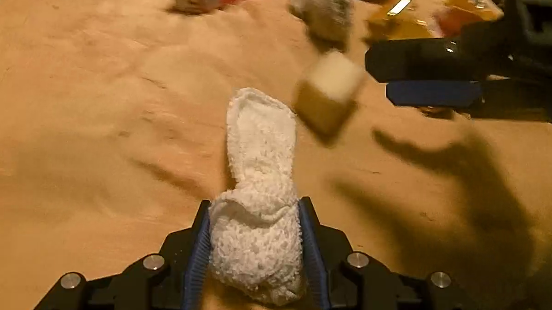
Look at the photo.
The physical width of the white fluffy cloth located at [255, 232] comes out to 3.3 cm.
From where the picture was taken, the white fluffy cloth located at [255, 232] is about 10.3 cm away.
